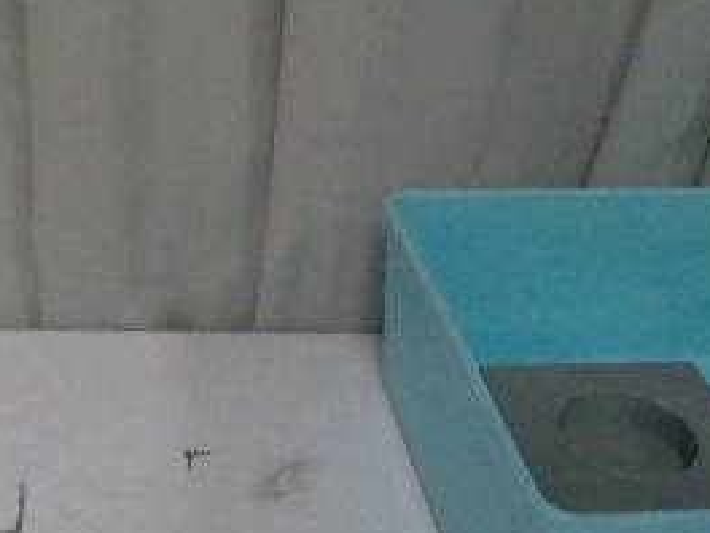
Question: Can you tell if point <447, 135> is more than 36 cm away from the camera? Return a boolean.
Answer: True

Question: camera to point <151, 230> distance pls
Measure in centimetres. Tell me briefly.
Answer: Point <151, 230> sits 55.8 cm from the camera.

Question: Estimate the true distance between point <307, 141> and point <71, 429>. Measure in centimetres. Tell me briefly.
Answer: The 3D distance between point <307, 141> and point <71, 429> comes to 18.3 cm.

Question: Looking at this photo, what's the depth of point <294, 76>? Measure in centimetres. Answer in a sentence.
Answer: From the look of it, point <294, 76> is 50.9 cm from the camera.

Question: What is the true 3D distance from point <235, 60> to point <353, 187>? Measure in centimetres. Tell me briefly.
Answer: As the crow flies, point <235, 60> to point <353, 187> is 9.1 cm.

